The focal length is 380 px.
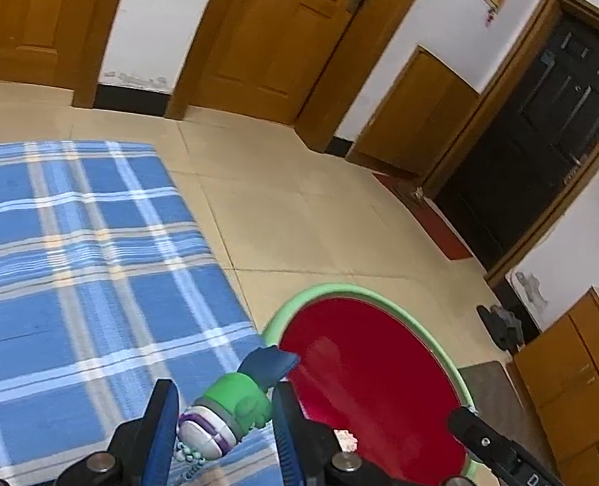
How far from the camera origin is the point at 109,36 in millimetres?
1269

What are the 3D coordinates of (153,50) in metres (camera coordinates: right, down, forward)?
(-0.588, -0.870, 1.415)

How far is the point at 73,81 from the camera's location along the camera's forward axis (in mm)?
1478

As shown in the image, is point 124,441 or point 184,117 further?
point 184,117

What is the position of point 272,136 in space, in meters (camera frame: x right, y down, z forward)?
(-0.138, -0.603, 2.081)

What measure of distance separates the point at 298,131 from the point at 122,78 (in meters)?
1.166

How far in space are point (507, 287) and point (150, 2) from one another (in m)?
2.427

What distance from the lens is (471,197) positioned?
2547mm

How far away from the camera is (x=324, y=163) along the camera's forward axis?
2144mm

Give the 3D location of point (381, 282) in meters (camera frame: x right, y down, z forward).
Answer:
(0.340, 0.153, 1.525)

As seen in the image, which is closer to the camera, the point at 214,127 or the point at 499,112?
the point at 214,127

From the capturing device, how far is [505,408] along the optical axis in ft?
4.434

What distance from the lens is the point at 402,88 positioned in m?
2.096

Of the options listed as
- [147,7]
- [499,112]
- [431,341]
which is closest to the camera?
[431,341]

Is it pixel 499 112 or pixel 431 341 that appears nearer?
pixel 431 341

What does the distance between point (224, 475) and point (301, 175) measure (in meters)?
1.758

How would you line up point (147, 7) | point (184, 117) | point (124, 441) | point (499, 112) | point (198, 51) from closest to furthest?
point (124, 441)
point (147, 7)
point (198, 51)
point (184, 117)
point (499, 112)

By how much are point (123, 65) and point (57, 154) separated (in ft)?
4.638

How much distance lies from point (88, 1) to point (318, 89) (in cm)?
139.0

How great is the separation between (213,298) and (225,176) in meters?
1.313

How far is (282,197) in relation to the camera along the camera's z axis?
1.613m

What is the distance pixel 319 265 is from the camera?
4.534ft

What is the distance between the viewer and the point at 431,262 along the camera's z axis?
6.374 ft
